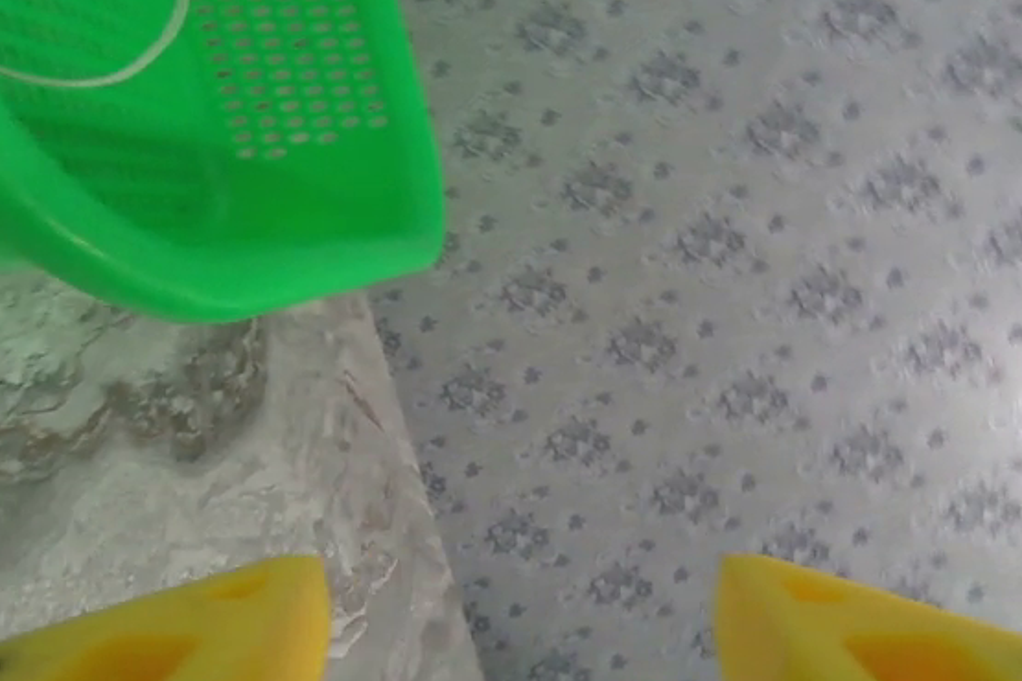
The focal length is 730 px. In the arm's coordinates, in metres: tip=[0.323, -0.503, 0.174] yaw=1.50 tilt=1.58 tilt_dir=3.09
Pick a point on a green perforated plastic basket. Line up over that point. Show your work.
Green perforated plastic basket: at (337, 65)
Spot straight below the gripper: left of the image
Gap right in the image ≈ -0.066 m (measured in the arm's xy plane; from this camera angle, the point appears right of the landing spot)
Gap up in the image ≈ 0.269 m
Image right, in the arm's axes = (cos(yaw), sin(yaw)) = (cos(1.50), sin(1.50)) = (0.071, 0.997)
Image up, in the arm's axes = (-sin(yaw), cos(yaw)) = (-0.997, 0.071)
Move = gap right × image right + gap up × image up = -0.066 × (0.071, 0.997) + 0.269 × (-0.997, 0.071) = (-0.273, -0.047) m
New position = tip + move = (0.323, -0.503) + (-0.273, -0.047) = (0.050, -0.550) m
Length of the move = √((-0.273)² + (-0.047)²) = 0.277 m
Already lined up (within 0.02 m)? 0.277 ≥ 0.02, so no
